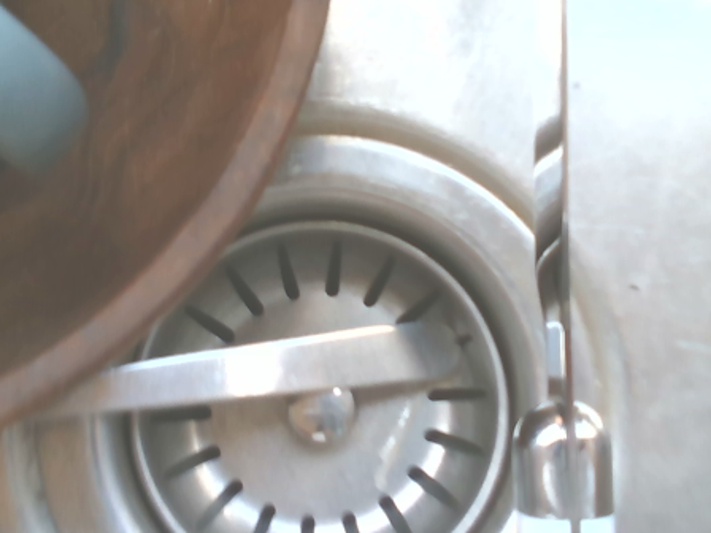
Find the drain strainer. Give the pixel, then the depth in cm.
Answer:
[322, 413], 19.2 cm

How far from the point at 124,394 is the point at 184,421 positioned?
15mm

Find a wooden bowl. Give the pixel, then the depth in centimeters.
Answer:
(69, 205), 17.7 centimeters

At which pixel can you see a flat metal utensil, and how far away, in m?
[289, 370], 0.186 m

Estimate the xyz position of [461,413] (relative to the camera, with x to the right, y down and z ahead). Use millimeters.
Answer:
(21, 29, 193)

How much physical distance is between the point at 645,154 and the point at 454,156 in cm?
3.7

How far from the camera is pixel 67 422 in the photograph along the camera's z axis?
0.185 meters

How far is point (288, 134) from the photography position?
146 mm

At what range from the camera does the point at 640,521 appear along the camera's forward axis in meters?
0.185

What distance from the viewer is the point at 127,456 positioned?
0.618 feet

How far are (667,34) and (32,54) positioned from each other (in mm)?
126

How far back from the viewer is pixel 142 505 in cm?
18.8

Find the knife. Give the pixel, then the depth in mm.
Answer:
(564, 205), 189 mm

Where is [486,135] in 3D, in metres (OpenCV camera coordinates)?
(0.026, -0.026, 0.189)

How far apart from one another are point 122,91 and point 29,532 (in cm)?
8.5

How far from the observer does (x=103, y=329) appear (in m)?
0.142

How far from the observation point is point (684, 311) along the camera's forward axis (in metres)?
0.188

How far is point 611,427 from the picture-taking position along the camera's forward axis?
7.35 inches
